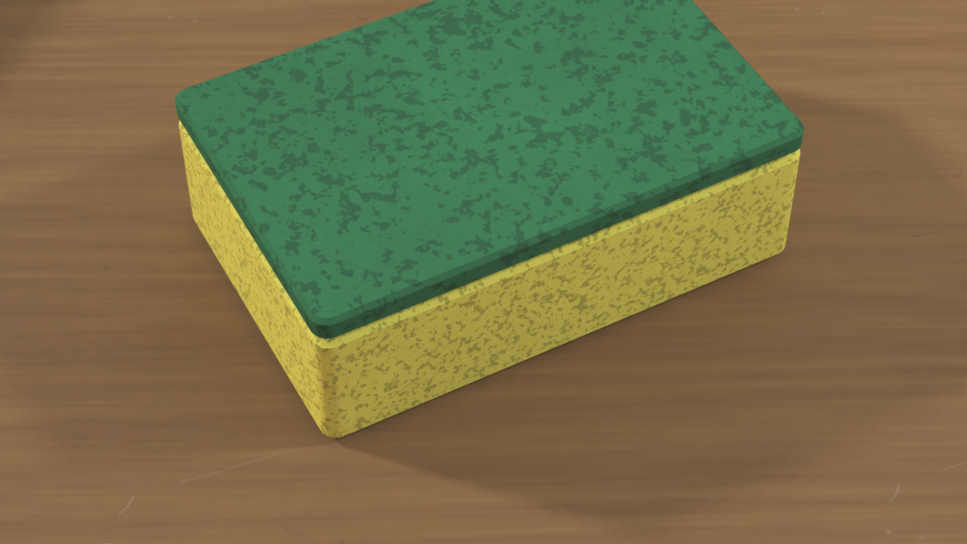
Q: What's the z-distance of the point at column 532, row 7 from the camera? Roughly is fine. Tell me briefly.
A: Depth: 46 cm.
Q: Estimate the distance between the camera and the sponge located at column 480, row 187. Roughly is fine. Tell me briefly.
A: 43 cm, roughly.
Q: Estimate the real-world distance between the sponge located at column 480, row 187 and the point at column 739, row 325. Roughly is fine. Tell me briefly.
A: Looks like 7 cm.
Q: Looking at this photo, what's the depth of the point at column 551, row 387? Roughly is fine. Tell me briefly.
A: It's about 44 cm away.
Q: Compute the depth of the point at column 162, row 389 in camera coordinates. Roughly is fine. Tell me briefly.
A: The point at column 162, row 389 sits about 44 cm away.
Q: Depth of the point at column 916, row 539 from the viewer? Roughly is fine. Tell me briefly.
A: Looks like 42 cm.
